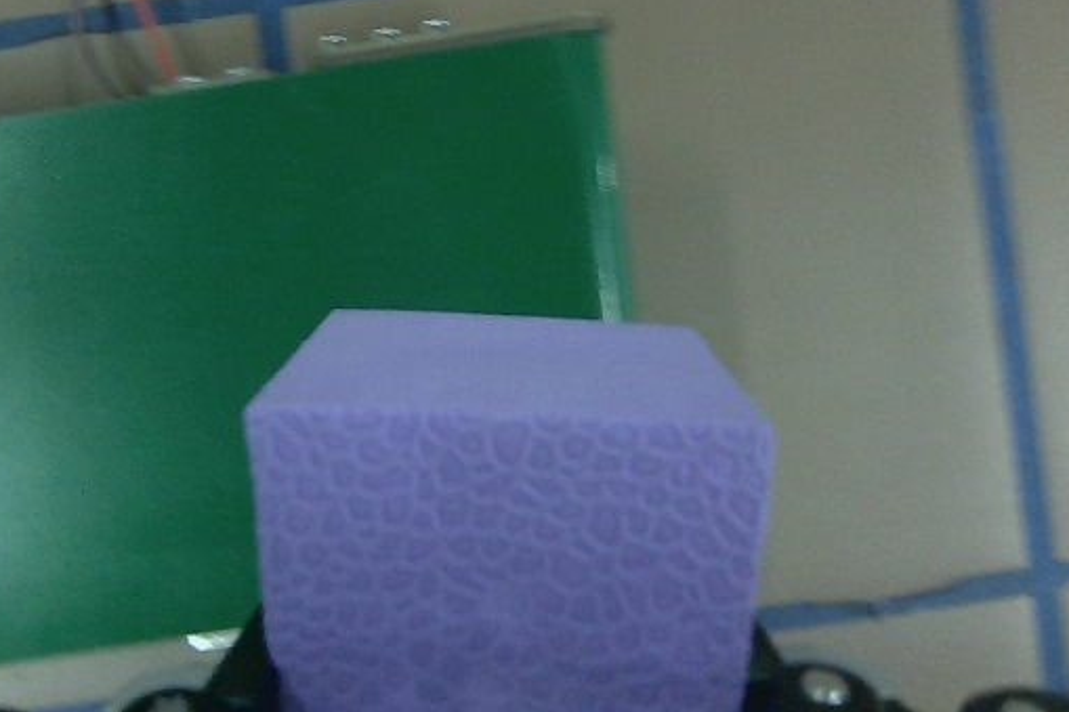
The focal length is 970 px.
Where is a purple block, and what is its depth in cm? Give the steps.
Location: (513, 507)
Edges: (259, 529), (765, 529)
Size in pixels = 765 - 259 = 506 px
Actual size ≈ 5.9 cm
Distance from the camera = focal length * actual size / size in pixels = 970 * 5.9 / 506 = 11.3 cm
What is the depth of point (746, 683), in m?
0.114
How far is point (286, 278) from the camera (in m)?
0.262
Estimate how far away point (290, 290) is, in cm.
26.2
